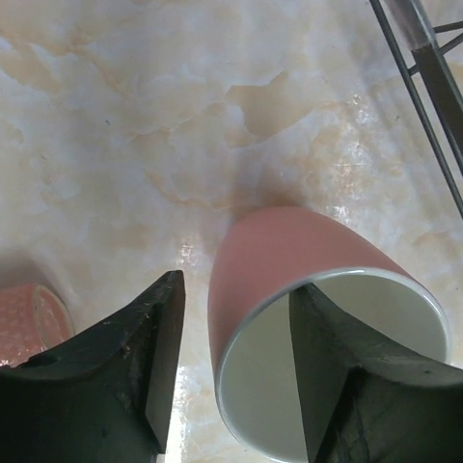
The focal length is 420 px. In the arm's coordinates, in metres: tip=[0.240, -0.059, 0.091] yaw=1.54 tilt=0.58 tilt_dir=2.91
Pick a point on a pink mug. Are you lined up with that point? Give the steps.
Pink mug: pixel (287, 248)
Where the gripper would land: (233, 285)
Error right in the picture ~ 0.019 m
Error up in the picture ~ 0.014 m
Picture right, in the arm's axes = (cos(yaw), sin(yaw)) = (cos(1.54), sin(1.54)) = (0.031, 1.000)
Picture up, in the arm's axes = (-sin(yaw), cos(yaw)) = (-1.000, 0.031)
Move = error right * picture right + error up * picture up = 0.019 * (0.031, 1.000) + 0.014 * (-1.000, 0.031) = (-0.013, 0.019) m
Target = tip + move = (0.240, -0.059) + (-0.013, 0.019) = (0.227, -0.040) m
Length of the move = sqrt((-0.013)**2 + 0.019**2) = 0.023 m
Lined up (within 0.02 m)? 0.023 >= 0.02, so no
